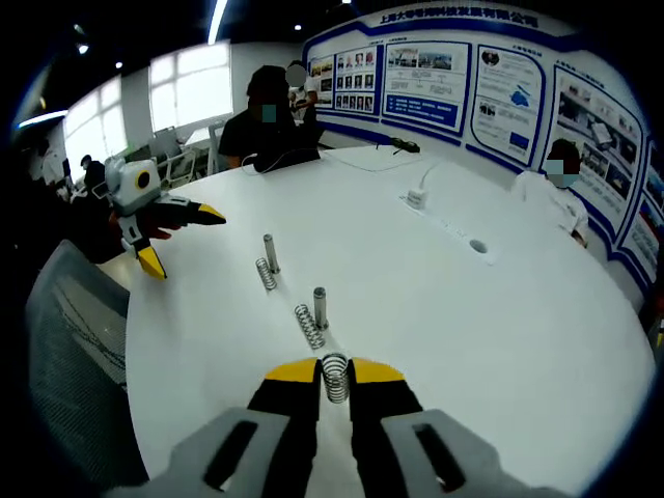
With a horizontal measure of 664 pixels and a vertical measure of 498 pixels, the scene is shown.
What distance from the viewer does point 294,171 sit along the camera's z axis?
609mm

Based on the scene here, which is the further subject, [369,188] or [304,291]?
[369,188]

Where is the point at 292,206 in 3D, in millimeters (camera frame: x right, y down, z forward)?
(-91, -101, 435)

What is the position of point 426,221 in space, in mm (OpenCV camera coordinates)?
(182, -69, 409)

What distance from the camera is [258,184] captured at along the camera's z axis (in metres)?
0.54

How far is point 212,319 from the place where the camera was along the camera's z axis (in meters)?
0.23

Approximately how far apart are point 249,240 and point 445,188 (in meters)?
0.55

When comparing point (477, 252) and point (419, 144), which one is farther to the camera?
point (419, 144)

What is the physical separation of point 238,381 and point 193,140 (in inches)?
89.91

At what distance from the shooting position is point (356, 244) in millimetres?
344

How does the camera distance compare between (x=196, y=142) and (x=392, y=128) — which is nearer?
(x=196, y=142)

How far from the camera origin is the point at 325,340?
218 mm

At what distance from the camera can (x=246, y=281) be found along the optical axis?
27.6 centimetres

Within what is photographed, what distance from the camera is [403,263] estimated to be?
1.030ft

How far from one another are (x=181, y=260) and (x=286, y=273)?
19.5 cm

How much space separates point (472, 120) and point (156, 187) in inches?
91.21

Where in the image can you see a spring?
(334, 379)

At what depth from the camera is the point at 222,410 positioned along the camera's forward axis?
5.79 inches
